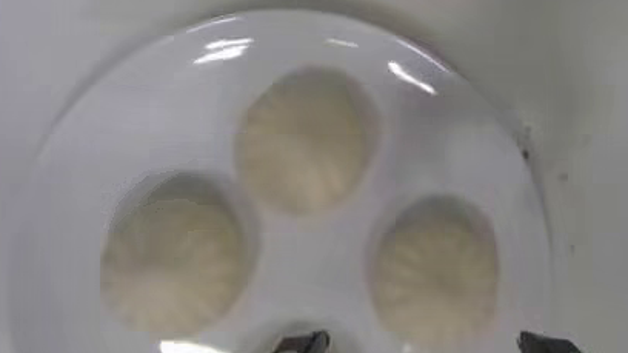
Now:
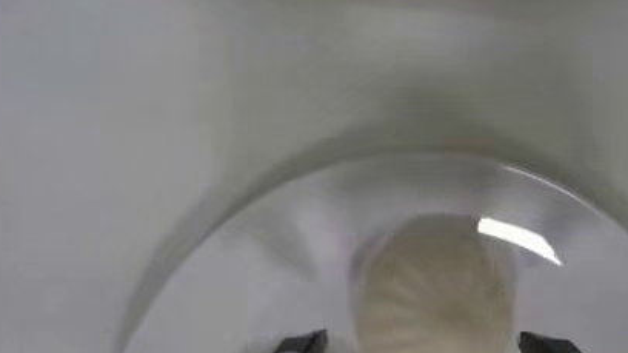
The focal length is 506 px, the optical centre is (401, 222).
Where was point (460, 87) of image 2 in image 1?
out of view
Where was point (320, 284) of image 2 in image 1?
[200, 127]
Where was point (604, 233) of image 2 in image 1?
[445, 85]
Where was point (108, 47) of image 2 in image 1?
out of view
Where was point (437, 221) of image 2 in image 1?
[301, 74]
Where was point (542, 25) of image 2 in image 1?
out of view
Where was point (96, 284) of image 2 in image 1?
[5, 127]
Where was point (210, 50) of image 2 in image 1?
out of view
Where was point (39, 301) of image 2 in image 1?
out of view
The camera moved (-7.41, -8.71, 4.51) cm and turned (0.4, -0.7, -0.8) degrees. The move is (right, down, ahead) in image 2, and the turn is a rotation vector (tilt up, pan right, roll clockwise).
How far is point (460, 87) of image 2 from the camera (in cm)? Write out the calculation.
In image 1: out of view, so can't triangulate
Depth by eye ≈ 27.4 cm
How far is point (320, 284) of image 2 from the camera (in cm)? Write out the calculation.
In image 1: (200, 127)
Lens distortion: small
With the camera's turn undone = (200, 127) rotated by (-0.4, 0.7, 0.8) degrees = (209, 128)
Disparity in y = 128 - 284 = -156 px
Pixels from centre = 128 - 222 = -94 px
Depth = (focal length × move down - pixels from centre × move ahead) / disparity = (506 × (-8.71) - (-94) × 4.51) / (-156) = (-4407.26 - (-423.94)) / (-156) = -3983.32 / (-156) = 25.5 cm
